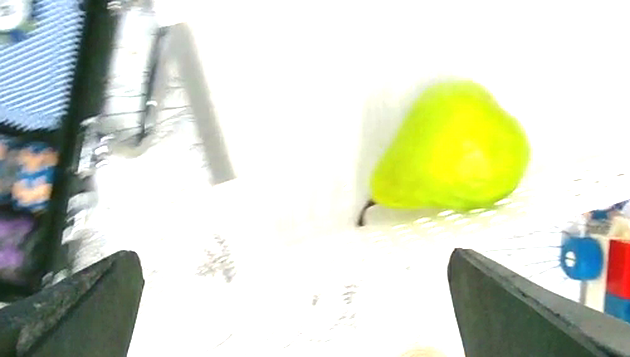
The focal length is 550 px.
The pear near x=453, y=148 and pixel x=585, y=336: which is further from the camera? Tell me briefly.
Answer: The pear near x=453, y=148, it's more distant.
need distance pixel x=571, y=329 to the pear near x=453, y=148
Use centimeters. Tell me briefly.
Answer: Close to 20.1 cm.
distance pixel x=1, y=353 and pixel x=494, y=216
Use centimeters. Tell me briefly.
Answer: 25.0 cm
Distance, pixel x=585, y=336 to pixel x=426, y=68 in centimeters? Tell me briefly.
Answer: I'd say 27.7 cm.
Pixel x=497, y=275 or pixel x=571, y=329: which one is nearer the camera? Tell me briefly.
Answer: Pretty sure it's pixel x=571, y=329.
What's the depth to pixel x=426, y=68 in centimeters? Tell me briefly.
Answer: Around 34.5 cm.
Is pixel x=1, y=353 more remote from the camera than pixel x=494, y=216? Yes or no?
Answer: no
